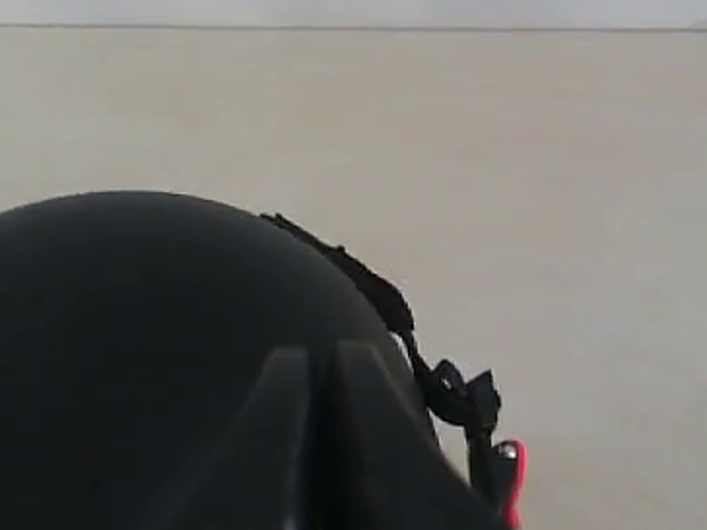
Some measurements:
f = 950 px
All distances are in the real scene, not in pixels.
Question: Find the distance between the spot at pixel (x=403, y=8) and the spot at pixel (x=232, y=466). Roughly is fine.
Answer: around 68 cm

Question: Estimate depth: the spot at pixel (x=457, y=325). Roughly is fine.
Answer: around 62 cm

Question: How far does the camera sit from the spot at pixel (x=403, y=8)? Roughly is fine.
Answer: around 73 cm

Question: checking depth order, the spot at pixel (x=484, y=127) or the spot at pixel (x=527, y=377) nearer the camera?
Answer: the spot at pixel (x=527, y=377)

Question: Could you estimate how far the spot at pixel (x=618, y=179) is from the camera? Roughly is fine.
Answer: around 61 cm

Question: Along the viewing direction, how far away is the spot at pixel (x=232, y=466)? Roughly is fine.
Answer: around 9 cm

